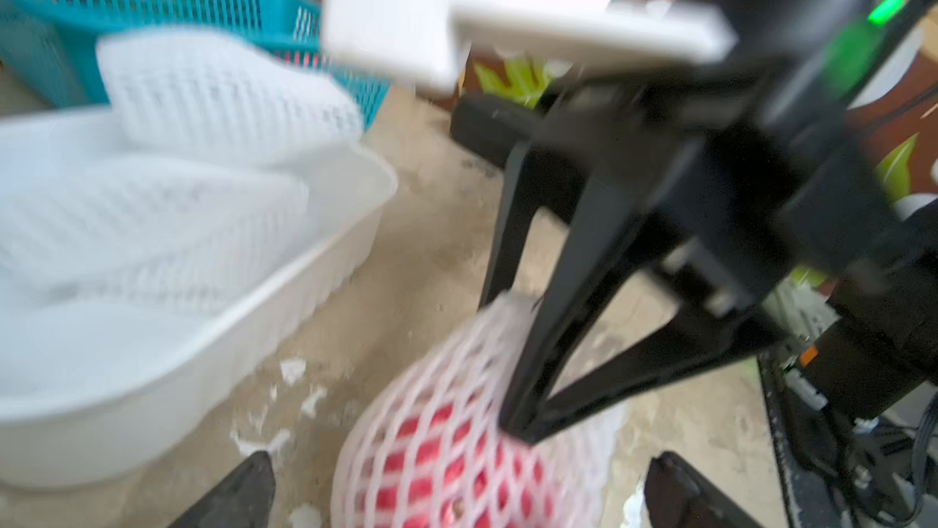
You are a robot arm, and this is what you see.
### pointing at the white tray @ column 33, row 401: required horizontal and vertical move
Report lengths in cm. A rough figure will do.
Left by 12cm, up by 1cm

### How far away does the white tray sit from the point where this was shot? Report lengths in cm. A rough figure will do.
Approximately 10cm

